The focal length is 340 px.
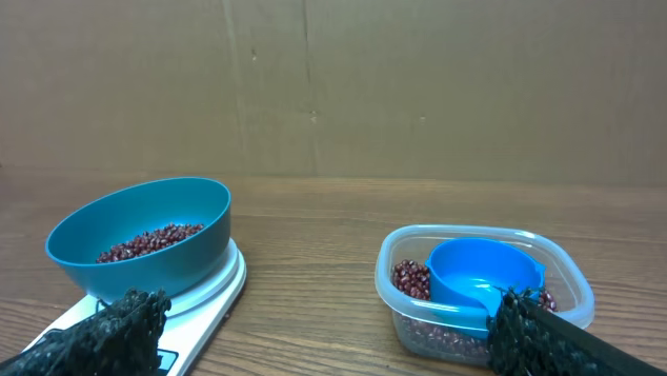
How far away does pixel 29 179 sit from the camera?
745mm

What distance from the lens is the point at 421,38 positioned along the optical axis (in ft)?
1.722

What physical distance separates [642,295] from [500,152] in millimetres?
286

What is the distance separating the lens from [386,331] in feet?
1.036

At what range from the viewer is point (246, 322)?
336mm

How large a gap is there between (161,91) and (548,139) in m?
0.698

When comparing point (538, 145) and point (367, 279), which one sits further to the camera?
point (538, 145)

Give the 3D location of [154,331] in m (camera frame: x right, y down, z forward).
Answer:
(-0.049, 0.039, 0.092)

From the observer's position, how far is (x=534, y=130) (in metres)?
0.543

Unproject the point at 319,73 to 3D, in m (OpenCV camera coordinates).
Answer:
(-0.024, -0.195, 0.580)

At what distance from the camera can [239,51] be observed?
594 millimetres

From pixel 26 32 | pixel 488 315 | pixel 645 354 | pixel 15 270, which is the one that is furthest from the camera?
pixel 26 32

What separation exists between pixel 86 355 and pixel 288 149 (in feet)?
1.946

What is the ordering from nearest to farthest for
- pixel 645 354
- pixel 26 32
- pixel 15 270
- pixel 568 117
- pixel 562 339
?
1. pixel 562 339
2. pixel 645 354
3. pixel 15 270
4. pixel 568 117
5. pixel 26 32

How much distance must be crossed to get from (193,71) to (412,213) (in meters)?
0.471

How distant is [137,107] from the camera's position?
2.245 feet

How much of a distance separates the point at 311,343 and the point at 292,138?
16.07 inches

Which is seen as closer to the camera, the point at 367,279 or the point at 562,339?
the point at 562,339

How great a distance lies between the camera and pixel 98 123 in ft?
2.365

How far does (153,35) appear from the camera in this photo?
24.22 inches

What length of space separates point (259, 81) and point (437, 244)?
43.6cm

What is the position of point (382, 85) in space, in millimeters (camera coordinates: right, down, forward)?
(81, -169, 566)

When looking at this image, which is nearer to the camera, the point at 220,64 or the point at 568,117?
the point at 568,117
